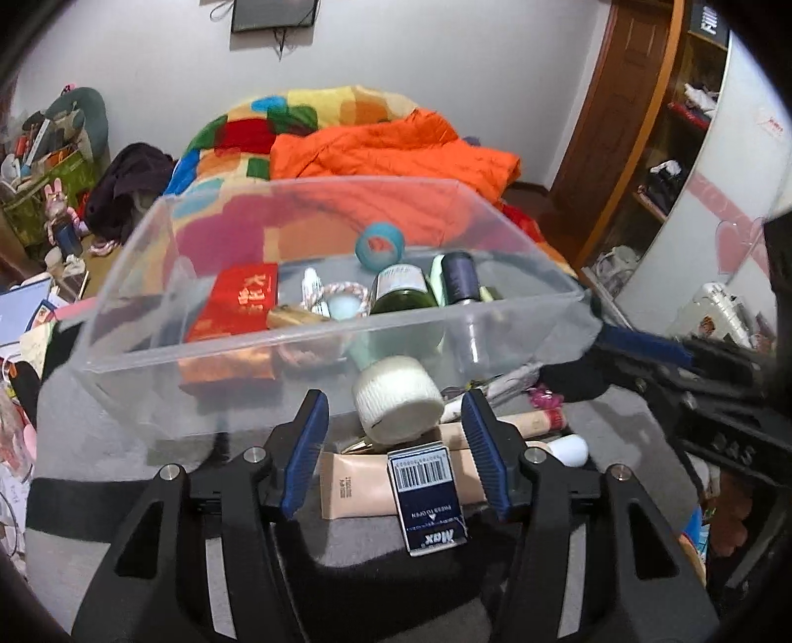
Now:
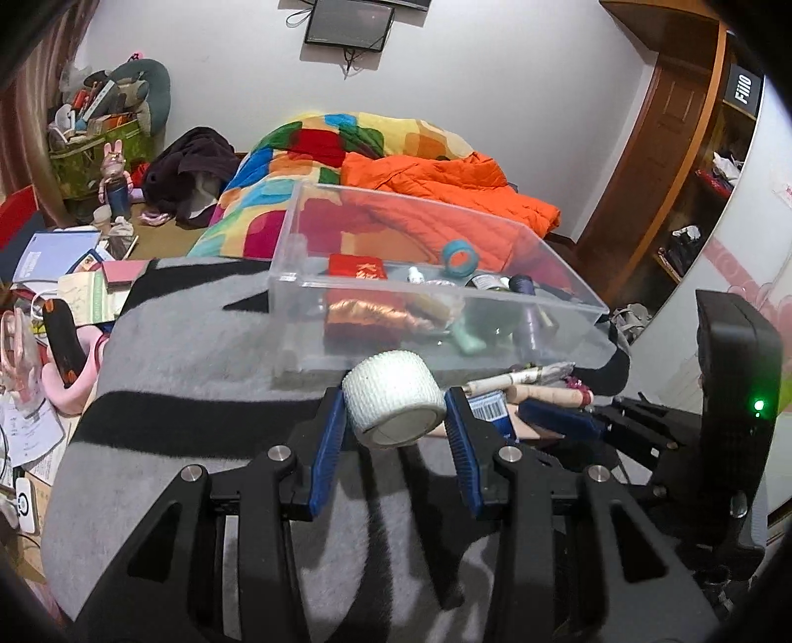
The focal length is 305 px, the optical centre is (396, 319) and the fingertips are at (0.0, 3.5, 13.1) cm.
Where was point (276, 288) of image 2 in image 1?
[87, 378]
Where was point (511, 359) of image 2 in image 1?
[445, 378]
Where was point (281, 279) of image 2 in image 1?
[87, 370]
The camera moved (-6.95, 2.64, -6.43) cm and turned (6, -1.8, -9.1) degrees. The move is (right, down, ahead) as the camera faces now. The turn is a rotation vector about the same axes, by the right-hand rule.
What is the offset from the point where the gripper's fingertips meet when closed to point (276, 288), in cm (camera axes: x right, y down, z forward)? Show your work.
In image 1: (87, 378)
Lens distortion: too large to triangulate
Depth by eye: about 13.8 cm
Right of the camera: about -5.7 cm
Down from the camera: about -1.5 cm
Offset = (right, down, depth) - fingertips = (-5.7, -1.5, 13.8) - (0.0, 3.5, 13.1) = (-5.7, -5.0, 0.7) cm
Between the fingers? no
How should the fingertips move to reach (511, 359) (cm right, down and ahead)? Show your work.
In image 1: (445, 378)
Lens distortion: too large to triangulate
Depth by eye: about 23.0 cm
Right of the camera: about 9.2 cm
Down from the camera: about 3.2 cm
Offset = (right, down, depth) - fingertips = (9.2, 3.2, 23.0) - (0.0, 3.5, 13.1) = (9.2, -0.3, 9.9) cm
Between the fingers? no
